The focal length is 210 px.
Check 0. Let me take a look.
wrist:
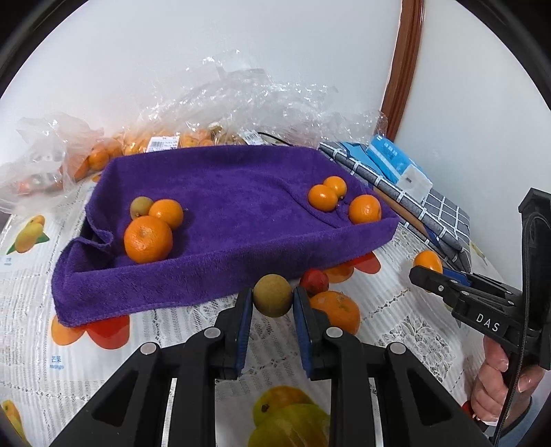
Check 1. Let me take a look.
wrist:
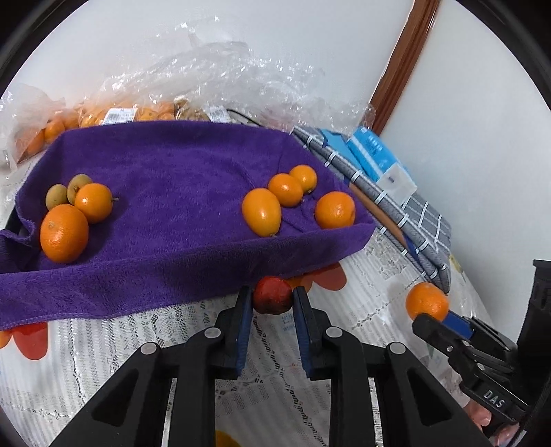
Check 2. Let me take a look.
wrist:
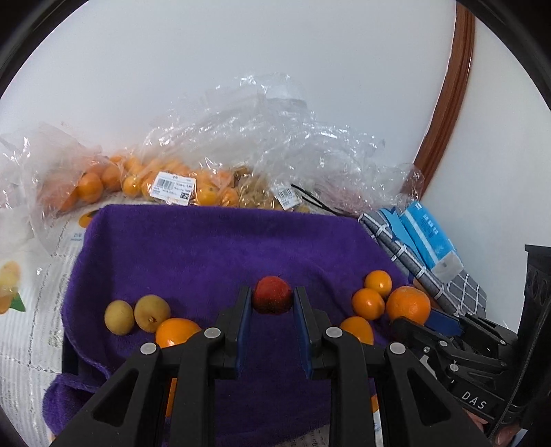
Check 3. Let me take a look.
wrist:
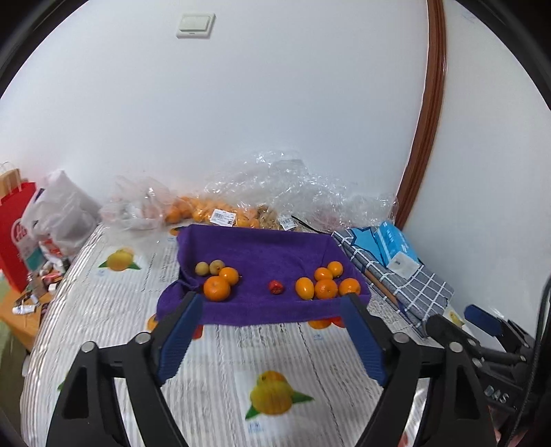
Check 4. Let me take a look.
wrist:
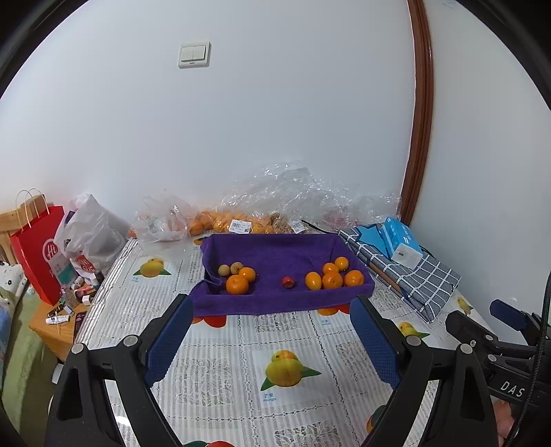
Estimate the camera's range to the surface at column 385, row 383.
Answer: 22.8 cm
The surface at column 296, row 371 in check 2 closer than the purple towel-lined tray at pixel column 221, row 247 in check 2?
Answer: Yes
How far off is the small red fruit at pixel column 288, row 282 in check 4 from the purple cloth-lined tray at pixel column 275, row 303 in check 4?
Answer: 6.3 cm
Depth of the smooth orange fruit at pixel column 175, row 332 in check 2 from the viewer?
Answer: 11.1 cm
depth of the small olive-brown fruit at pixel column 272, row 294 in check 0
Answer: 11.1 cm
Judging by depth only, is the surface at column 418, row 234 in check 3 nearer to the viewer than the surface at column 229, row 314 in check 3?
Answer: No
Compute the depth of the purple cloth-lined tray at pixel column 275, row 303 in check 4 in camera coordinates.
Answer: 34.6 cm
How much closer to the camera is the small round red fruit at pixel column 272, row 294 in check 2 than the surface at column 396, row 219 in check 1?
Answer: 12.5 cm
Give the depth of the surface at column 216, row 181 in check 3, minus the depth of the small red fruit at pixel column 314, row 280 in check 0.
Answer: 37.0 cm
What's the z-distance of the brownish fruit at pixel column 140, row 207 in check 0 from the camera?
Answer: 16.8 cm
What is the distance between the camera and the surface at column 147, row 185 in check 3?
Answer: 32.8 cm
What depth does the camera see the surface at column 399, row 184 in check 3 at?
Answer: 69.4 cm
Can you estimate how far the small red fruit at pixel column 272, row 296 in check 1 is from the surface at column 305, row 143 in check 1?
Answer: 25.3 cm
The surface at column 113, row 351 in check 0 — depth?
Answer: 9.8 cm
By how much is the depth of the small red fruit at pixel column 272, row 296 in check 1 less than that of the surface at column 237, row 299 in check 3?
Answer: 21.2 cm
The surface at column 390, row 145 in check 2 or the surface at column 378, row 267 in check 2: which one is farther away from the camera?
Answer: The surface at column 390, row 145 in check 2
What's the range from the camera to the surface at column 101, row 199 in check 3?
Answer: 47.6 cm
